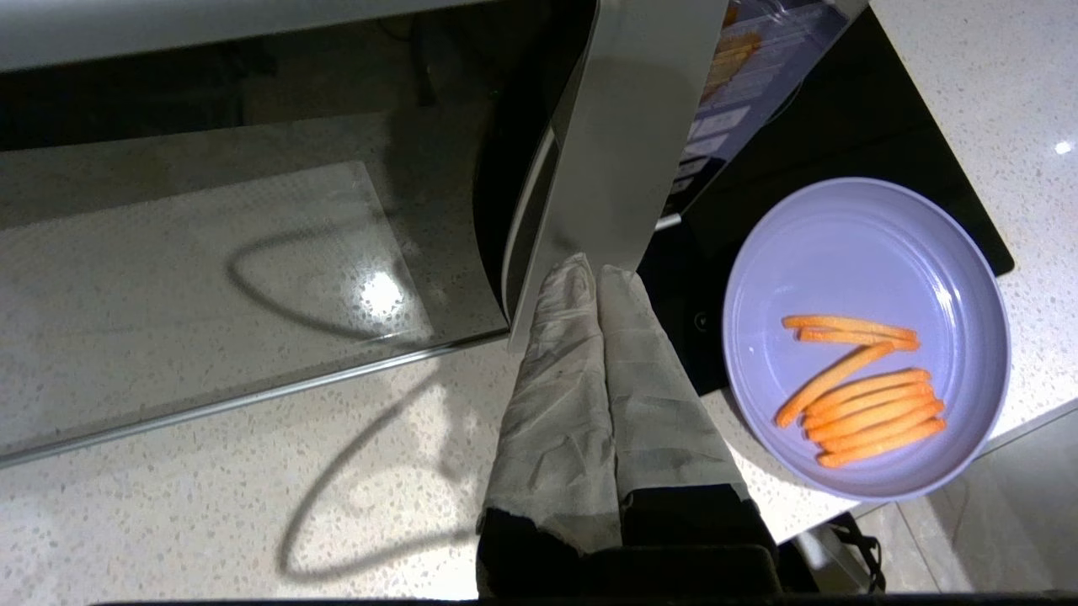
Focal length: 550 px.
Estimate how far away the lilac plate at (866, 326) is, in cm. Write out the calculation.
Actual size ≈ 20.0 cm
Opposite edges: (866, 178), (866, 499)
Size in pixels = 499 − 178 = 321 px
Depth = focal length × actual size / size in pixels = 550 × 20.0 / 321 = 34.3 cm
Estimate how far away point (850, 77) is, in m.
0.42
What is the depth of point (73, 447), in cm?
30.8
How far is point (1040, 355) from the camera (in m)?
0.39
